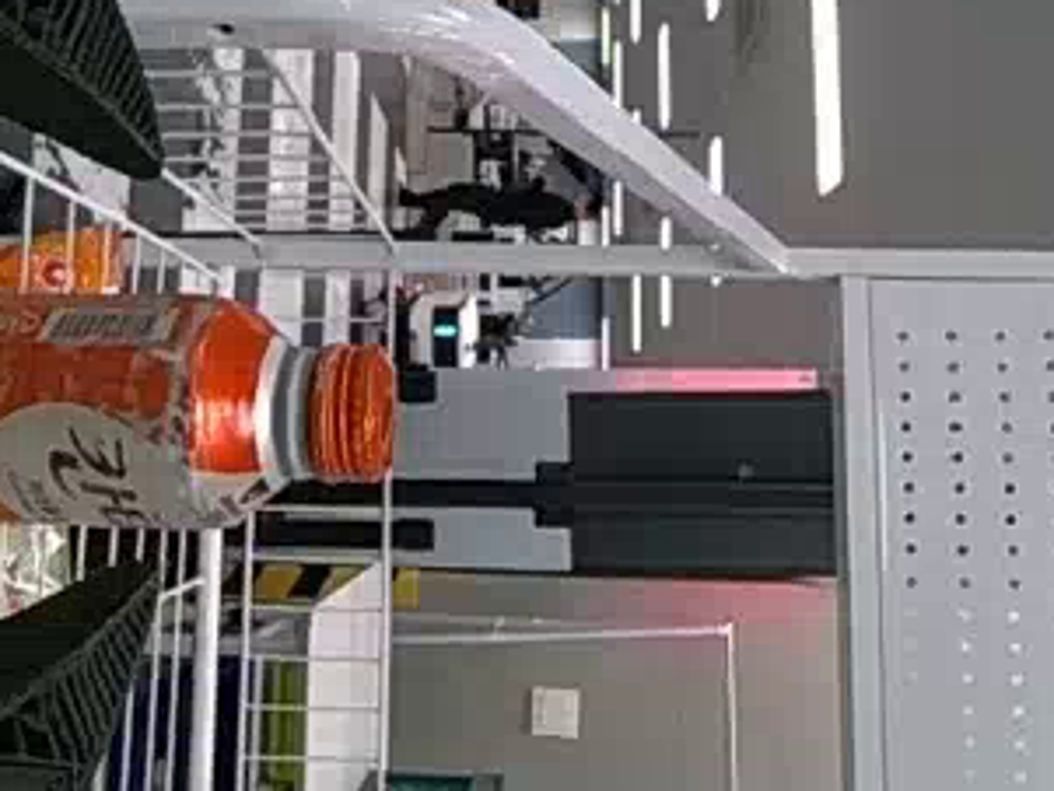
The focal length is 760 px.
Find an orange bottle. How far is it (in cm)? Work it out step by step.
Position in the image: (71, 407)
Edge pixels: (124, 525), (130, 294)
Size in the image = √((130 − 124)² + (525 − 294)²) = 231 px
Physical size ≈ 6.0 cm
Depth = focal length × physical size ÷ size in the image = 760 × 6.0 ÷ 231 = 19.7 cm
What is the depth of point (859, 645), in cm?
38.6
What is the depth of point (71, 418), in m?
0.18
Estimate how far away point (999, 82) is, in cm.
260.7
